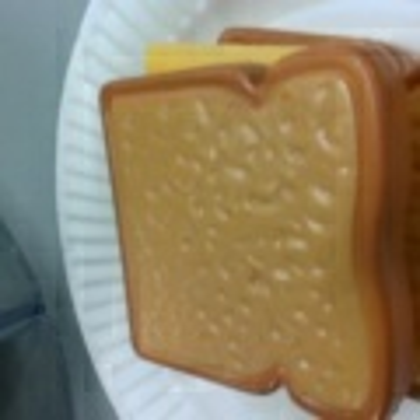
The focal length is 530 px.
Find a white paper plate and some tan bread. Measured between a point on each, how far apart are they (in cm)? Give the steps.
White paper plate: pixel (113, 33), depth ≈ 17.4 cm
Tan bread: pixel (260, 222), depth ≈ 12.2 cm
Difference in the image plane ≈ 7.6 cm
Depth difference = 17.4 - 12.2 = 5.2 cm
Distance = √(difference in the image plane² + depth difference²) = √(7.6² + 5.2²) = 9.2 cm
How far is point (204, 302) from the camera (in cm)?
13.9
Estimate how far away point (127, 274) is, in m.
0.155
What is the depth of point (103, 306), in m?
0.210
